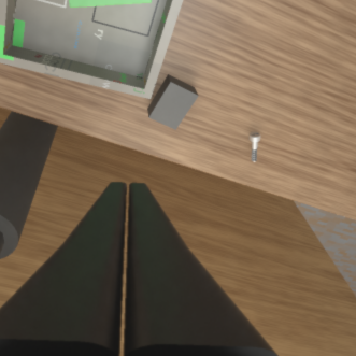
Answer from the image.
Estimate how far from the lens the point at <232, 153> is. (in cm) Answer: 37.0 cm
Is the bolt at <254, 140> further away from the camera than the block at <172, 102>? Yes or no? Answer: yes
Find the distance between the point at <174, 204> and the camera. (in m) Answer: 0.899 m
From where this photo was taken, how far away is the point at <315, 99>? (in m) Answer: 0.342 m
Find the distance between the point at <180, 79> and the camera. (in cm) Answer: 30.6 cm
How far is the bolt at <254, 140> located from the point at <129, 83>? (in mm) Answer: 146 mm
